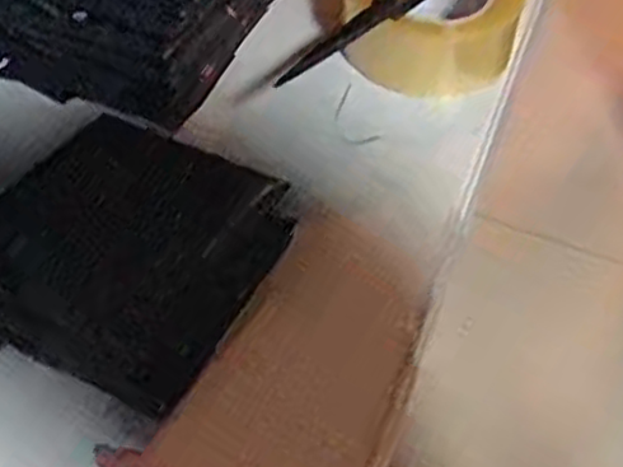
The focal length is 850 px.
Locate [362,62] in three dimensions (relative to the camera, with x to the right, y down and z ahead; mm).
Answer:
(34, -114, 567)

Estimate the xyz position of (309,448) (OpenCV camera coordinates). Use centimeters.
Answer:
(-0.1, 11.3, 45.4)

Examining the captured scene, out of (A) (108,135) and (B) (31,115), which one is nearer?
(A) (108,135)

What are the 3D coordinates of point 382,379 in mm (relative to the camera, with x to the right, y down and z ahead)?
(38, 79, 466)

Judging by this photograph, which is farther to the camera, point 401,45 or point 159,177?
point 401,45

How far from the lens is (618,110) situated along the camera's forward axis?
1382mm

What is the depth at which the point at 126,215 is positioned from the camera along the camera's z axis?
1.525 feet

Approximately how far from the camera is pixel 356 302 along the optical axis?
47.4 cm

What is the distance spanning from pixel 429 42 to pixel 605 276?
99.9 centimetres

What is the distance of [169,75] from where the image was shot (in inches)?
21.40

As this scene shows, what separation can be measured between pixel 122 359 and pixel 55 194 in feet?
0.317

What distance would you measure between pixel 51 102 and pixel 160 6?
0.110 m

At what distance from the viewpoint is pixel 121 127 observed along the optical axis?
463 millimetres

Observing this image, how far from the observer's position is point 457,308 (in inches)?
57.62

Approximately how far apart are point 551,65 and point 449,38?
0.873 m

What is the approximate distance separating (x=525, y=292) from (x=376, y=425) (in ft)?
3.393

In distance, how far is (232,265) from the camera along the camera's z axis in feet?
1.534

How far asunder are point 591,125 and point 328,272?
1027 millimetres

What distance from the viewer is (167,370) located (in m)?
0.455

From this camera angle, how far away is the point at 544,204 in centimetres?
138.1
